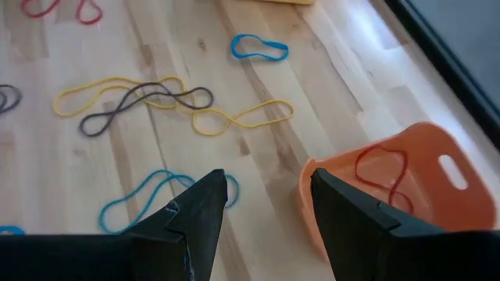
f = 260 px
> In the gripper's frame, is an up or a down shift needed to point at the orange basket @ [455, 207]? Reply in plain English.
For pointing at the orange basket @ [455, 207], the required vertical shift in the end effector's frame is down.
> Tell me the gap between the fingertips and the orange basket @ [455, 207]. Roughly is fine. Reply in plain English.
The orange basket @ [455, 207] sits 22 cm from the gripper's fingertips.
